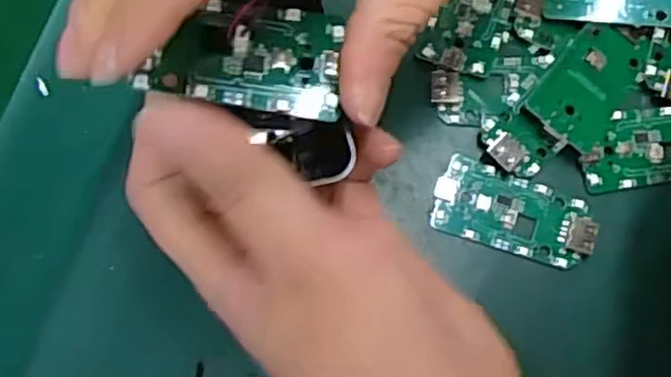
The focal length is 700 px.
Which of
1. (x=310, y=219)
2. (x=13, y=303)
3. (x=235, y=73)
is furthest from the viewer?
(x=13, y=303)

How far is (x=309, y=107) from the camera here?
0.191 meters

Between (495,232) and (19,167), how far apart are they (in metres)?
0.190

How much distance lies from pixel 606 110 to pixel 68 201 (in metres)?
0.217

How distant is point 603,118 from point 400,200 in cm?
8.8

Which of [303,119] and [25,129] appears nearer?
[303,119]

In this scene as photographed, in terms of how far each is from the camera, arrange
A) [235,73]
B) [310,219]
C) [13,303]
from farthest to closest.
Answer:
[13,303] > [235,73] > [310,219]

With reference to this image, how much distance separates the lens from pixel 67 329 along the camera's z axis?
26.4cm

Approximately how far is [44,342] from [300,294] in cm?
14.8

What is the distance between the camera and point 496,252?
274mm

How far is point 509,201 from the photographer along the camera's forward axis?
0.914ft

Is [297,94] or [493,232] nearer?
[297,94]

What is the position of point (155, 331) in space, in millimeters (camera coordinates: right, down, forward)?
(-68, 54, 265)

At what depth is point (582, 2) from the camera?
286 millimetres

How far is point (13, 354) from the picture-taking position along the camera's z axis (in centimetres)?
26.1

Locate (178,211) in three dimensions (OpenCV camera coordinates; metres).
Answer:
(-0.043, 0.006, 0.191)

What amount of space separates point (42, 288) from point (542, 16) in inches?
8.90

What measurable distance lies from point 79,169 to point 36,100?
0.113ft

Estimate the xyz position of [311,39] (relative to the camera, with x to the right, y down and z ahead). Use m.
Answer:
(-0.007, -0.042, 0.196)

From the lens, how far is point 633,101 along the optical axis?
0.284 meters

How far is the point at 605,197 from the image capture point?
11.00 inches

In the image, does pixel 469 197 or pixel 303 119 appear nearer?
pixel 303 119

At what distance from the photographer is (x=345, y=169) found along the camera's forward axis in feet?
0.631
